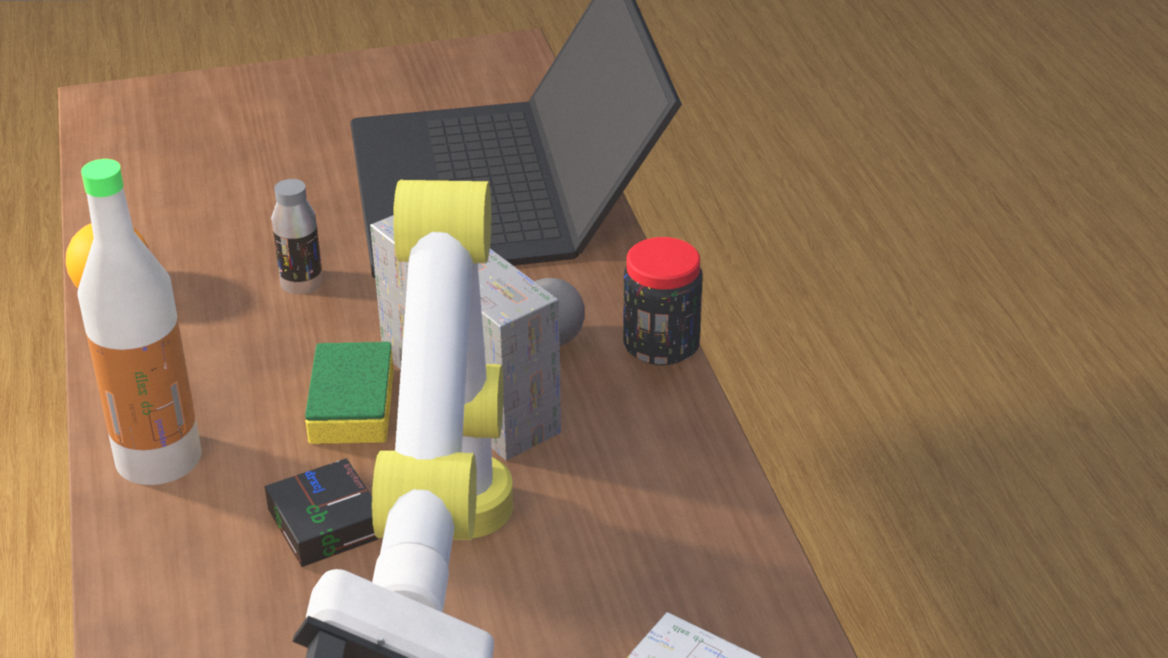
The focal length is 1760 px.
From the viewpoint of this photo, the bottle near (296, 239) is 1.7 m away.
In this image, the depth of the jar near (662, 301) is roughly 1.6 m.
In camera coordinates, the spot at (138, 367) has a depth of 1.5 m.
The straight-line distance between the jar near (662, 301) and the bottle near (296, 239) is 0.4 m.
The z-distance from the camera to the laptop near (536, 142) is 2.0 m.
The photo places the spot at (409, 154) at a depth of 2.0 m.
